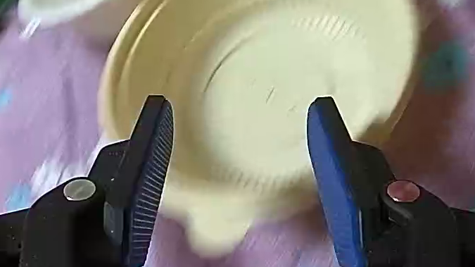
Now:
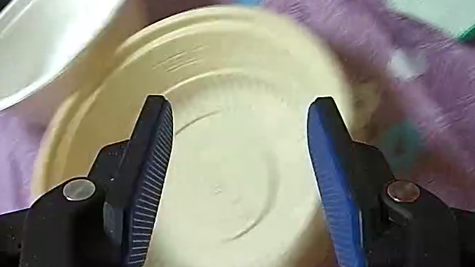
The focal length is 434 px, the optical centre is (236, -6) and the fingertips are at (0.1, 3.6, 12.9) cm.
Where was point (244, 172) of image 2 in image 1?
[302, 82]
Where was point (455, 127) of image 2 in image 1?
out of view
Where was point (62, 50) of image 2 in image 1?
out of view
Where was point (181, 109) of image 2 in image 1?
[243, 25]
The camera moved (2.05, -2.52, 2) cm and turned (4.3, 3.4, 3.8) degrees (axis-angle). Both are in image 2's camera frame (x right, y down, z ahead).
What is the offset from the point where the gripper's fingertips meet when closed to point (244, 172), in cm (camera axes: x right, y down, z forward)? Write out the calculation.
Match in image 1: (302, 82)
Lens distortion: too large to triangulate
Estimated depth ≈ 19.2 cm
Right of the camera ≈ 0.4 cm
Down from the camera ≈ 8.3 cm
Offset = (right, down, depth) - fingertips = (0.4, 8.3, 19.2) - (0.1, 3.6, 12.9) = (0.3, 4.7, 6.3) cm
If I closed now, would that point be between the fingertips? no
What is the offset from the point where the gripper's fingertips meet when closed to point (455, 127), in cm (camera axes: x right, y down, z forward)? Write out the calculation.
Match in image 1: out of view, so can't triangulate
Estimated depth ≈ 16.2 cm
Right of the camera ≈ 9.4 cm
Down from the camera ≈ 5.7 cm
Offset = (right, down, depth) - fingertips = (9.4, 5.7, 16.2) - (0.1, 3.6, 12.9) = (9.3, 2.1, 3.3) cm
If I closed now, would that point be between the fingertips? no
